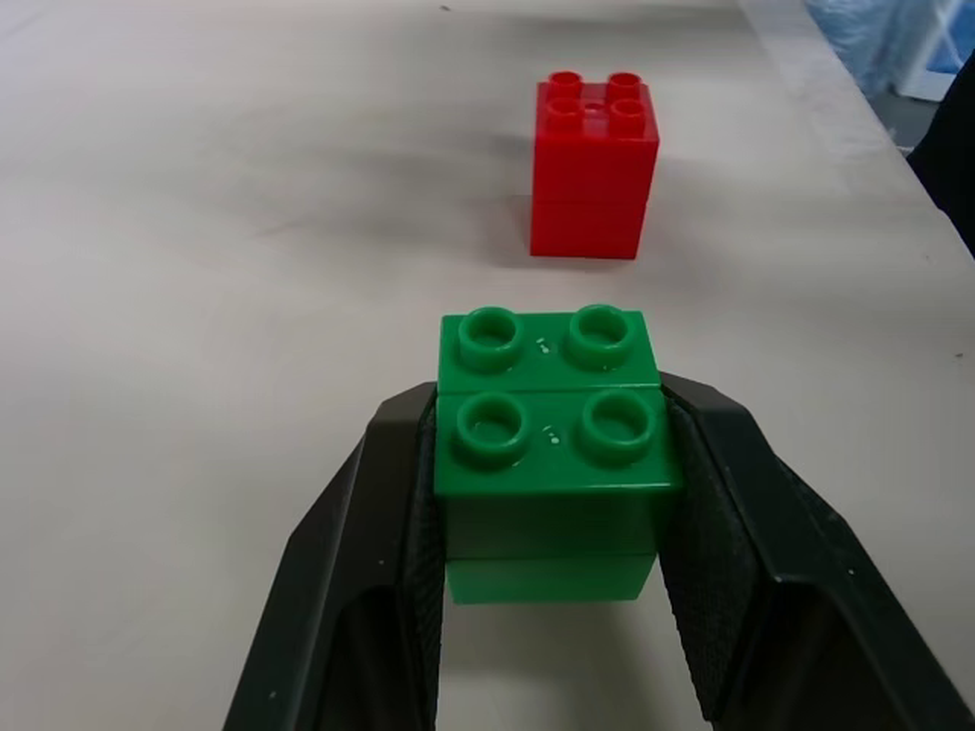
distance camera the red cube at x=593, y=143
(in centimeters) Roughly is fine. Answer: 16cm
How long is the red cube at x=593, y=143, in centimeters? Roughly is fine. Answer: 5cm
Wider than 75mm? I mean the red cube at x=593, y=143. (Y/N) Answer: N
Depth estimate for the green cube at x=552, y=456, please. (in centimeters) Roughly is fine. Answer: 8cm
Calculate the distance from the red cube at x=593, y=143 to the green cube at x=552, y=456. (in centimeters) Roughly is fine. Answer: 11cm
